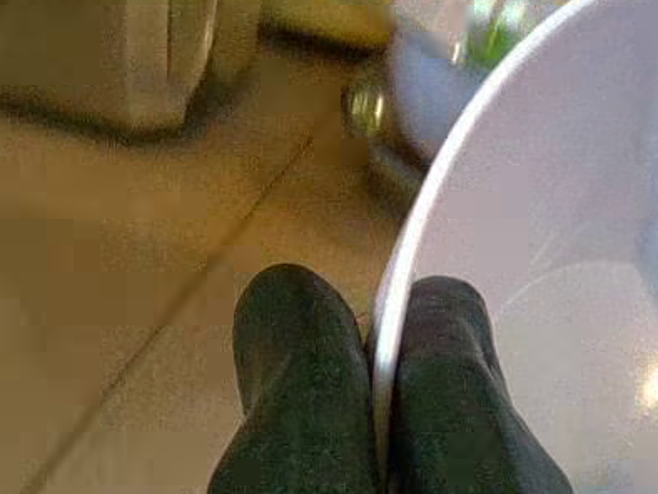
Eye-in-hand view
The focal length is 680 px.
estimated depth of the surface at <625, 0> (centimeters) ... 9.8
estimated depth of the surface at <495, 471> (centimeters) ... 5.9
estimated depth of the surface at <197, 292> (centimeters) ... 22.0
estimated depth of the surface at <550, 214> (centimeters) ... 12.7
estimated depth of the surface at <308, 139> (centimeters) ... 31.3
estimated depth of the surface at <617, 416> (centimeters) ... 13.3
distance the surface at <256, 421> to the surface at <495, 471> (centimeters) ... 2.3
